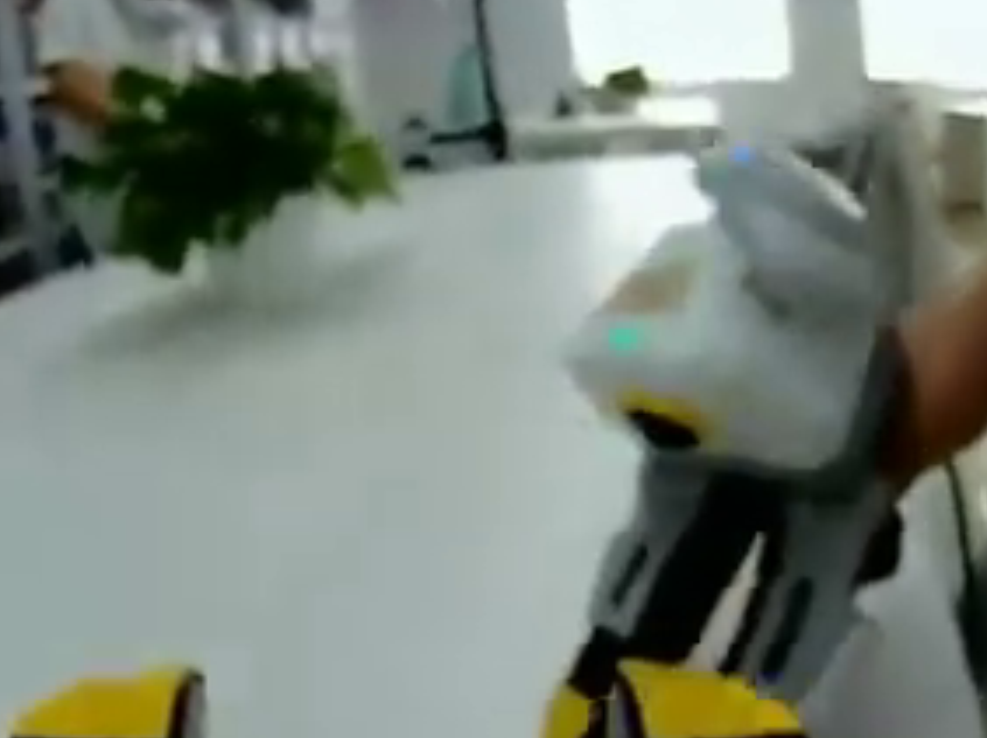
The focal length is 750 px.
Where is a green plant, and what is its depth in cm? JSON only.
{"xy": [204, 152], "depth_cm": 72.9}
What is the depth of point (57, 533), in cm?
40.9
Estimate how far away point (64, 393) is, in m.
0.653
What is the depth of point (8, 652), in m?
0.302
